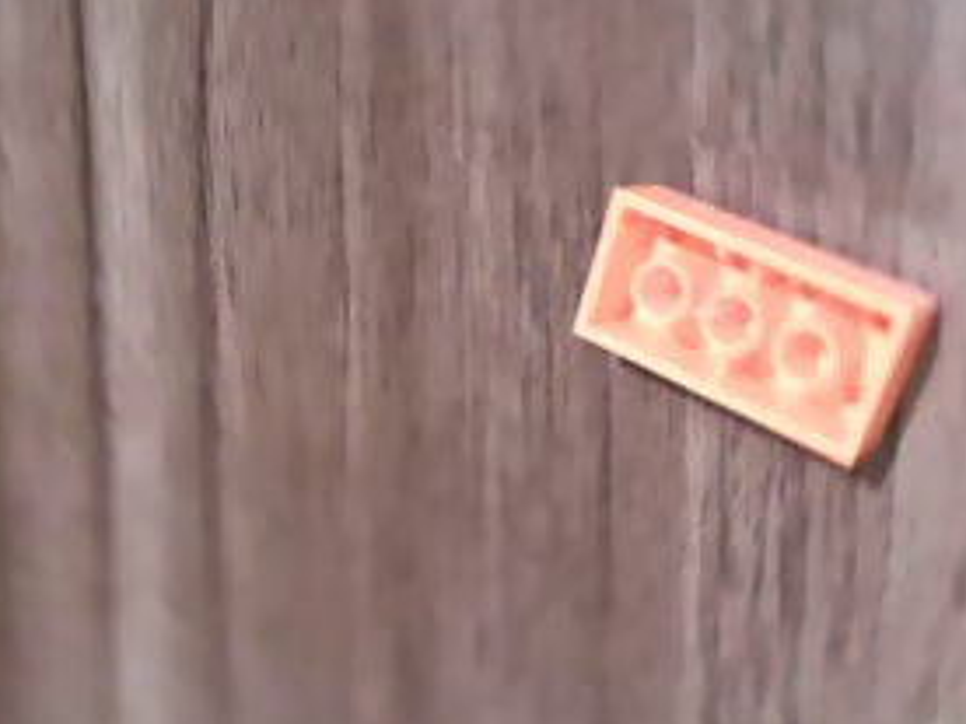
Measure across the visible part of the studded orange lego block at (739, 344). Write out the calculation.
Real span ≈ 1.9 cm
Edges: (715, 404), (784, 236)
Span in pixels = sqrt((784 - 715)^2 + (404 - 236)^2) = 182 px
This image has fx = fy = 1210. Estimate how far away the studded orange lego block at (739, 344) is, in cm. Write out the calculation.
Depth = focal length * real span / span in pixels = 1210 * 1.9 / 182 = 12.6 cm
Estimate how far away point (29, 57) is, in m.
0.20
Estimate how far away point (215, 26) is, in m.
0.18
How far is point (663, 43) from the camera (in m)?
0.14
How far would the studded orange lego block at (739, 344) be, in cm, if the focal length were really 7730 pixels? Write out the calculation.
Depth = focal length * real span / span in pixels = 7730 * 1.9 / 182 = 80.7 cm
